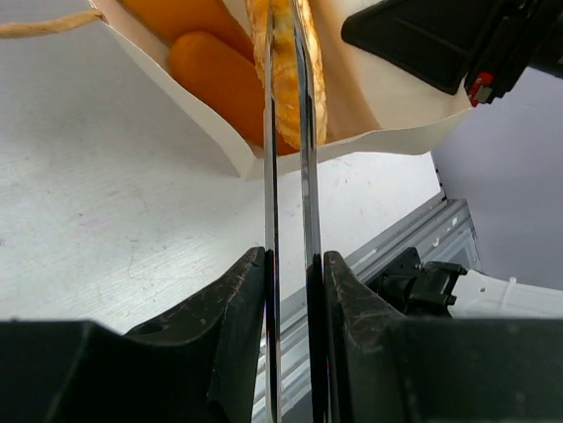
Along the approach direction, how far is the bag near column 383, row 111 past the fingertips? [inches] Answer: 5.0in or so.
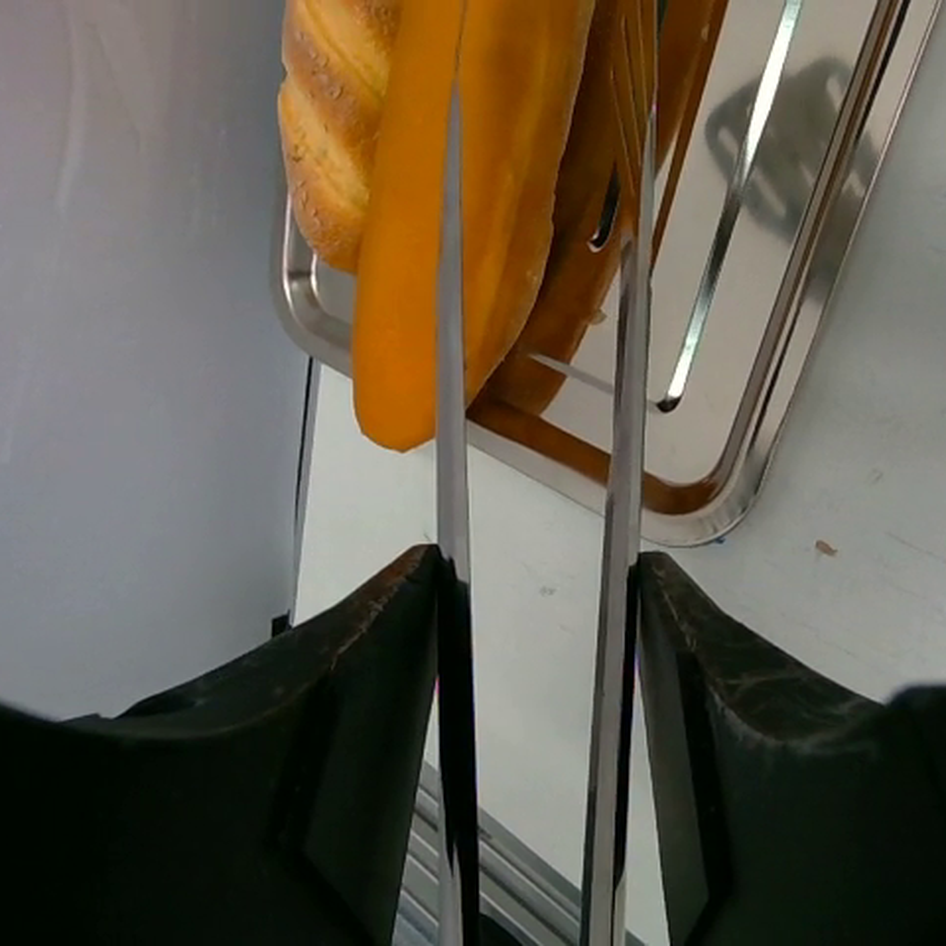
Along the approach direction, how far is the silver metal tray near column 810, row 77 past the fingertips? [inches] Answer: 5.9in or so.
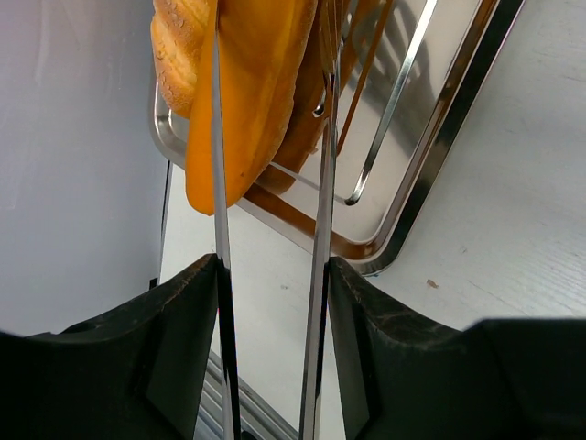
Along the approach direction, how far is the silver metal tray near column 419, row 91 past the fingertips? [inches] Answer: 3.9in or so.
